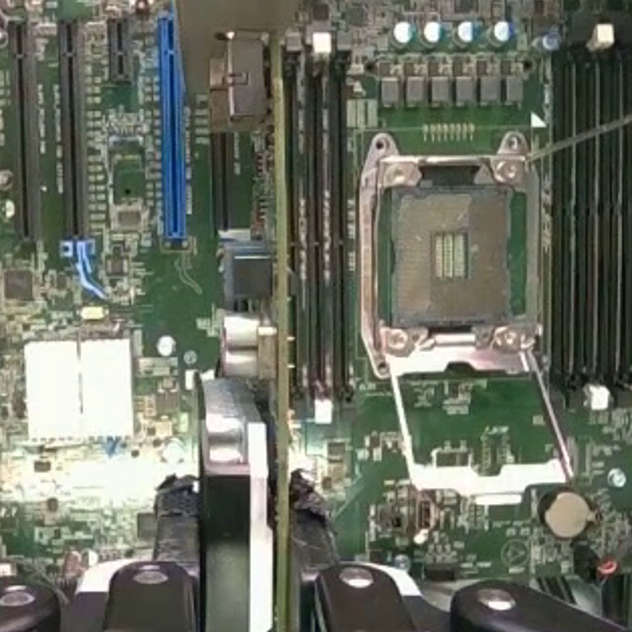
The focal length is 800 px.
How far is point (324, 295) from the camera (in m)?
0.336
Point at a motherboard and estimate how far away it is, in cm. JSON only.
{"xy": [469, 79], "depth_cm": 32.6}
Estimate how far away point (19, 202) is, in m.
0.331
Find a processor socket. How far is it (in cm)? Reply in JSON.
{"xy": [447, 221], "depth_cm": 33.4}
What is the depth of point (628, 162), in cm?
33.3
